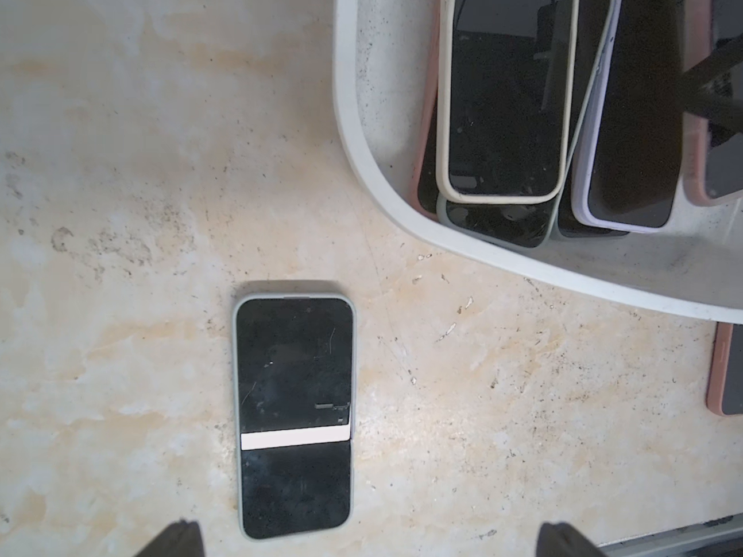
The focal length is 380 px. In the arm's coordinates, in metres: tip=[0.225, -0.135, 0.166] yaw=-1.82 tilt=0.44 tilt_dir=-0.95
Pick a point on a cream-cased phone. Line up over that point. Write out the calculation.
Cream-cased phone: at (507, 81)
Spot straight below the gripper: (286, 367)
Offset right in the picture ≈ 0.113 m
Offset up in the picture ≈ 0.146 m
Picture right, in the arm's axes = (cos(yaw), sin(yaw)) = (cos(-1.82), sin(-1.82)) = (-0.247, -0.969)
Picture up, in the arm's axes = (-sin(yaw), cos(yaw)) = (0.969, -0.247)
Move = offset right × picture right + offset up × picture up = 0.113 × (-0.247, -0.969) + 0.146 × (0.969, -0.247) = (0.114, -0.146) m
Goal = tip + move = (0.225, -0.135) + (0.114, -0.146) = (0.339, -0.281) m
Distance to move = √(0.114² + (-0.146)²) = 0.185 m
Lined up before moving (within 0.02 m)? 0.185 ≥ 0.02, so no
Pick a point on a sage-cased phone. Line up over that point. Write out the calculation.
Sage-cased phone: at (295, 411)
Spot straight below the gripper: (286, 367)
Offset right in the picture ≈ 0.005 m
Offset up in the picture ≈ -0.027 m
Picture right, in the arm's axes = (cos(yaw), sin(yaw)) = (cos(-1.82), sin(-1.82)) = (-0.247, -0.969)
Picture up, in the arm's axes = (-sin(yaw), cos(yaw)) = (0.969, -0.247)
Move = offset right × picture right + offset up × picture up = 0.005 × (-0.247, -0.969) + (-0.027) × (0.969, -0.247) = (-0.027, 0.002) m
Goal = tip + move = (0.225, -0.135) + (-0.027, 0.002) = (0.198, -0.133) m
Distance to move = √((-0.027)² + 0.002²) = 0.027 m
Lined up before moving (within 0.02 m)? 0.027 ≥ 0.02, so no
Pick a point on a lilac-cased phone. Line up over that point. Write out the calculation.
Lilac-cased phone: at (628, 99)
Spot straight below the gripper: (286, 367)
Offset right in the picture ≈ 0.195 m
Offset up in the picture ≈ 0.146 m
Picture right, in the arm's axes = (cos(yaw), sin(yaw)) = (cos(-1.82), sin(-1.82)) = (-0.247, -0.969)
Picture up, in the arm's axes = (-sin(yaw), cos(yaw)) = (0.969, -0.247)
Move = offset right × picture right + offset up × picture up = 0.195 × (-0.247, -0.969) + 0.146 × (0.969, -0.247) = (0.093, -0.225) m
Goal = tip + move = (0.225, -0.135) + (0.093, -0.225) = (0.318, -0.360) m
Distance to move = √(0.093² + (-0.225)²) = 0.243 m
Lined up before moving (within 0.02 m)? 0.243 ≥ 0.02, so no
